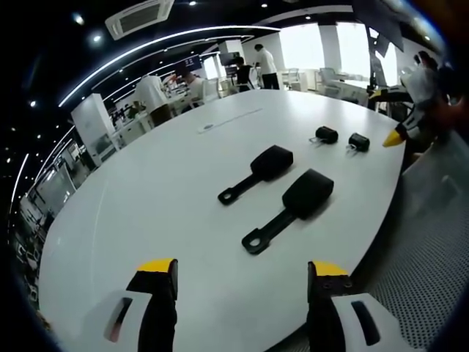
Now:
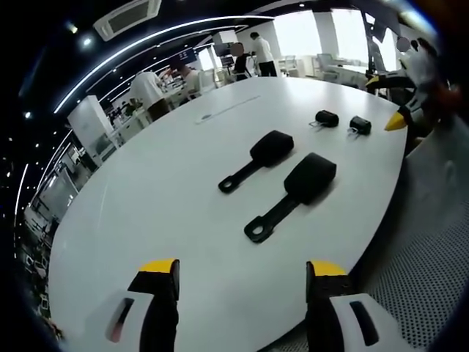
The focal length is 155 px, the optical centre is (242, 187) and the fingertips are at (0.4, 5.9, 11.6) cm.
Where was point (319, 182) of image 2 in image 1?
[316, 198]
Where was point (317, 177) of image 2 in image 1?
[314, 193]
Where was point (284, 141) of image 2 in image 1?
[284, 157]
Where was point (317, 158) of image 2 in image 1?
[315, 174]
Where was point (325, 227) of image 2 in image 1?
[320, 241]
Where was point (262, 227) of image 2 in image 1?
[259, 240]
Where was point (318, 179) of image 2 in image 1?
[315, 195]
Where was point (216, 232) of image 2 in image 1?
[214, 241]
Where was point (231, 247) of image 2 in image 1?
[228, 257]
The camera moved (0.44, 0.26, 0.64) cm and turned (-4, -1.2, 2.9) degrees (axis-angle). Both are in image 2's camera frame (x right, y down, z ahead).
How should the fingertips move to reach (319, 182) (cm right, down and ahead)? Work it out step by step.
Same point in image 1: (316, 198)
Lens distortion: small
With the camera's turn undone = (316, 198) rotated by (4, 1.2, -2.9) degrees = (320, 183)
Shift in x = 320 - 319 = 1 px, too small to triangulate
Depth by eye ≈ 18.2 cm
Right of the camera ≈ 9.8 cm
Down from the camera ≈ -0.6 cm
Offset = (right, down, depth) - fingertips = (9.8, -0.6, 18.2) - (0.4, 5.9, 11.6) = (9.4, -6.5, 6.6) cm
Between the fingers? no
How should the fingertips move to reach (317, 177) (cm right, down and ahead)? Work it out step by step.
Same point in image 1: (314, 193)
Lens distortion: small
With the camera's turn undone = (314, 193) rotated by (4, 1.2, -2.9) degrees = (318, 178)
Shift in x = 318 - 317 = 1 px, too small to triangulate
Depth by eye ≈ 18.3 cm
Right of the camera ≈ 9.6 cm
Down from the camera ≈ -1.3 cm
Offset = (right, down, depth) - fingertips = (9.6, -1.3, 18.3) - (0.4, 5.9, 11.6) = (9.2, -7.2, 6.7) cm
Between the fingers? no
